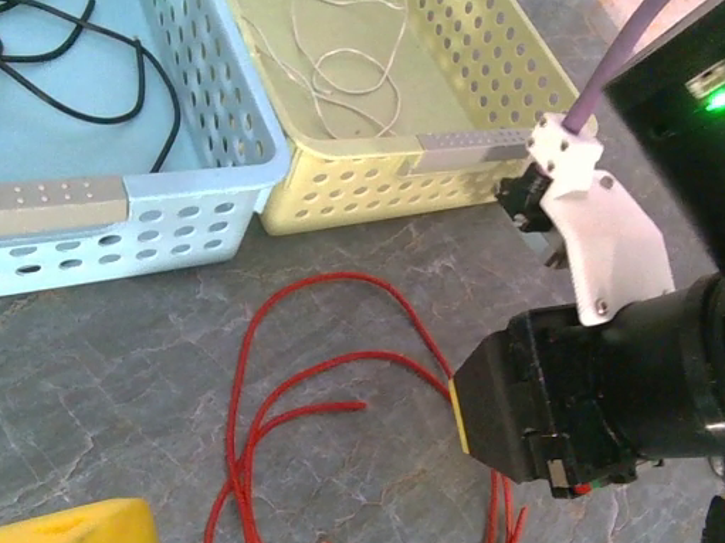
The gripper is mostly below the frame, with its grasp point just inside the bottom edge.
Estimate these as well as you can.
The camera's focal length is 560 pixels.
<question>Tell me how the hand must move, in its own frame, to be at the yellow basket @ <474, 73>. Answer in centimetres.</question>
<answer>3.4 right, 5.7 up, 38.2 forward</answer>
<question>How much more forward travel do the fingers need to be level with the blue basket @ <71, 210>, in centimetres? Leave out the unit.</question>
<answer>10.7</answer>
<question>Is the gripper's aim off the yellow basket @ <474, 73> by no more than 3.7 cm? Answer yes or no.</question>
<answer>no</answer>
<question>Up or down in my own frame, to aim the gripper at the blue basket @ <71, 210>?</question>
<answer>up</answer>
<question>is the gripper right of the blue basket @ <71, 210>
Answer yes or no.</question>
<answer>yes</answer>
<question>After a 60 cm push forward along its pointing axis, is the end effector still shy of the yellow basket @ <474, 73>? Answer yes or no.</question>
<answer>no</answer>
